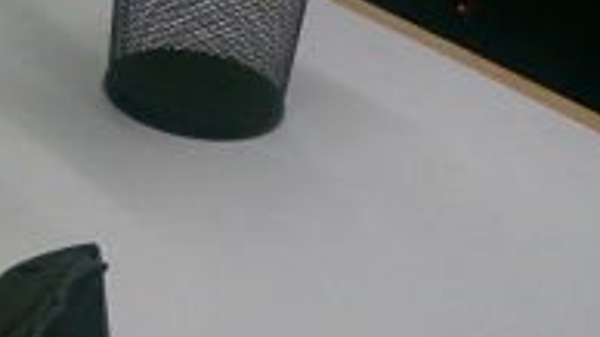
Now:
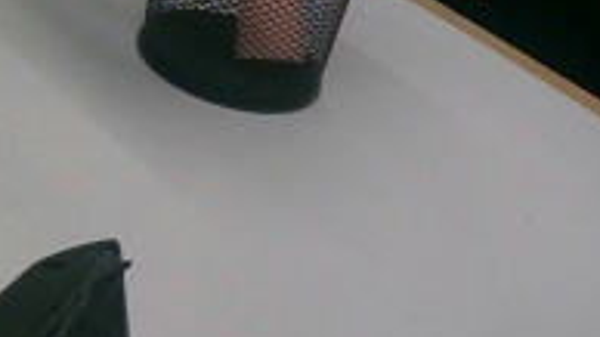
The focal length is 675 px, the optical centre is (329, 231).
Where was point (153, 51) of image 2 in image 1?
[118, 90]
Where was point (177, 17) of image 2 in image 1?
[141, 56]
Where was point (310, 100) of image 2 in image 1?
[275, 125]
